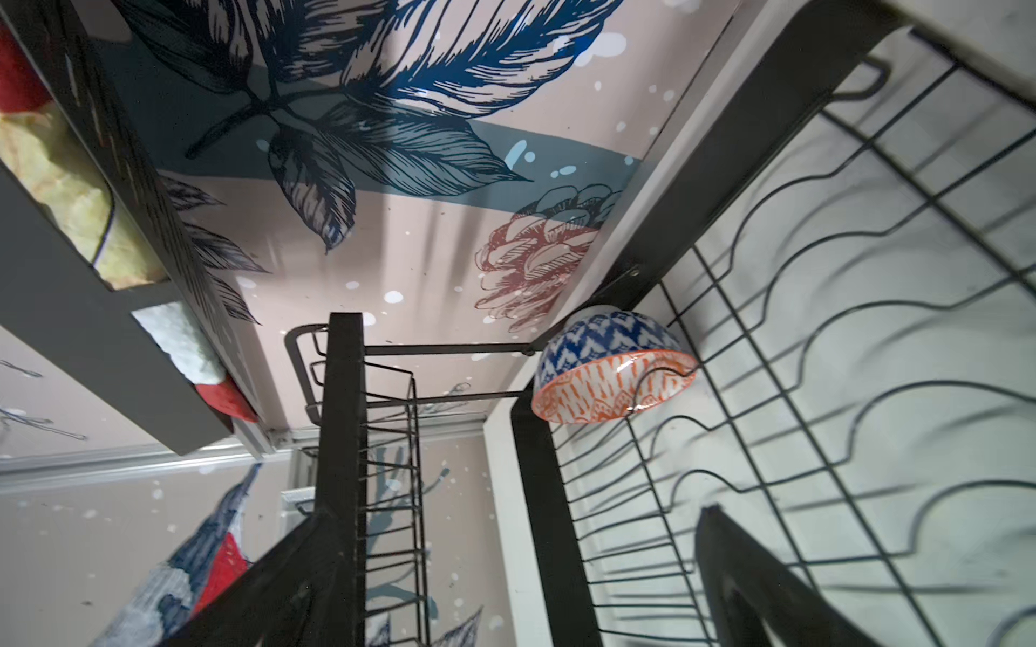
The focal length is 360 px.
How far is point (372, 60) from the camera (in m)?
0.26
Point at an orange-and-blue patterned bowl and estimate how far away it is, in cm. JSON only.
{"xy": [617, 353], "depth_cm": 21.2}
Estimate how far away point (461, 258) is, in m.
0.43
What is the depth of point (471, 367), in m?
0.65
